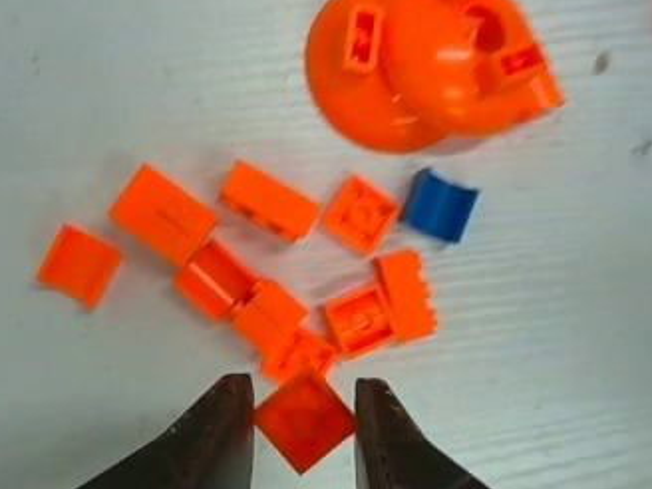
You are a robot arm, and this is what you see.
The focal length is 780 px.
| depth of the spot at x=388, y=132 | 21 cm |
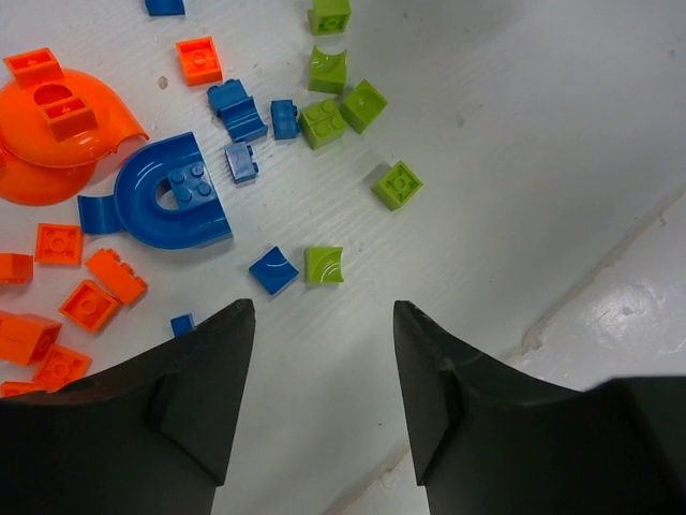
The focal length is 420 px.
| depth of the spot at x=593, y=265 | 23 cm |
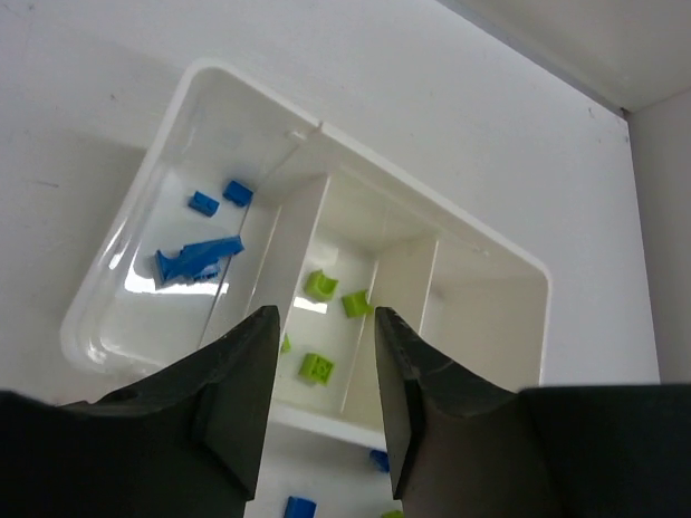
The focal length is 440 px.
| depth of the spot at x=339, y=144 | 23 cm |
